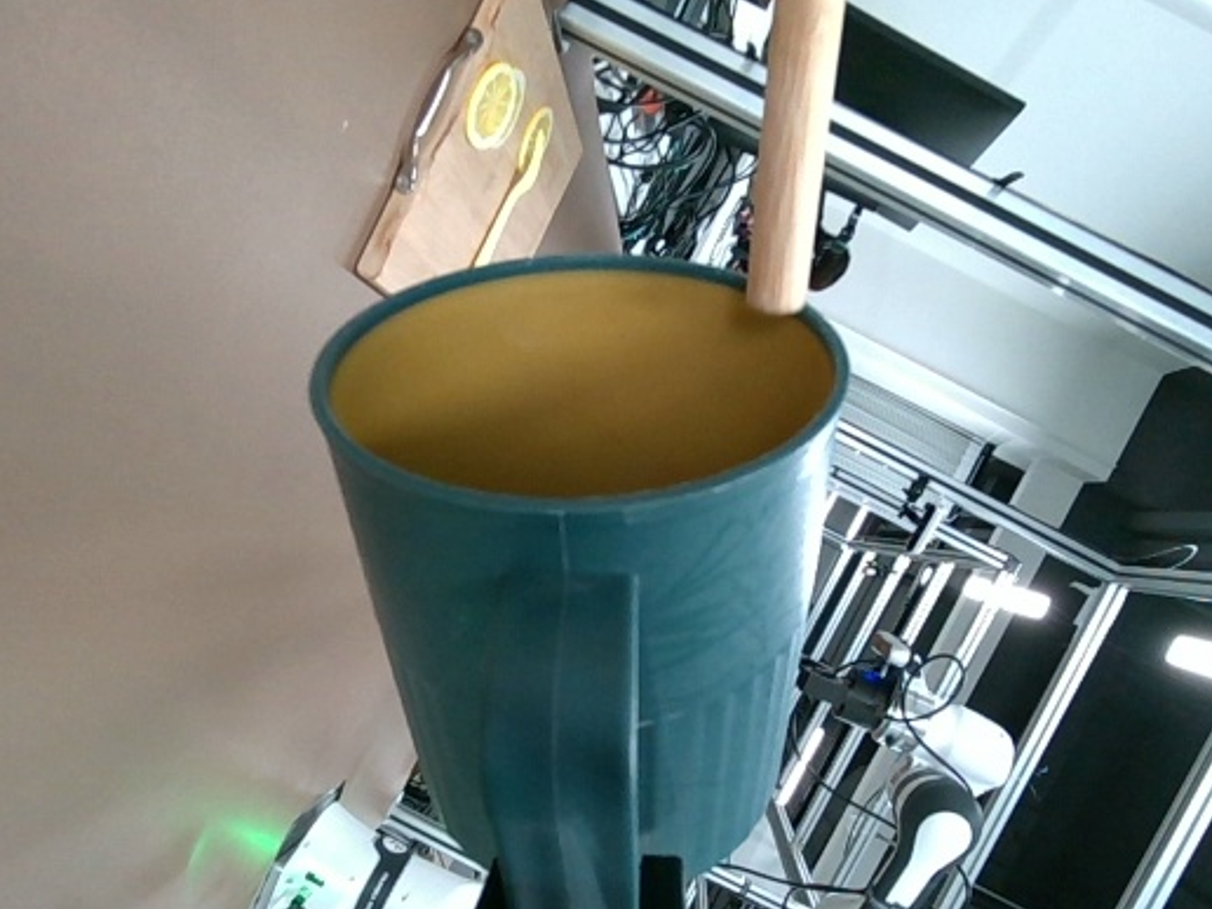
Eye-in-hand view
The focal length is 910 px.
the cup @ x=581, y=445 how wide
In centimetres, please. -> 7 centimetres, roughly.
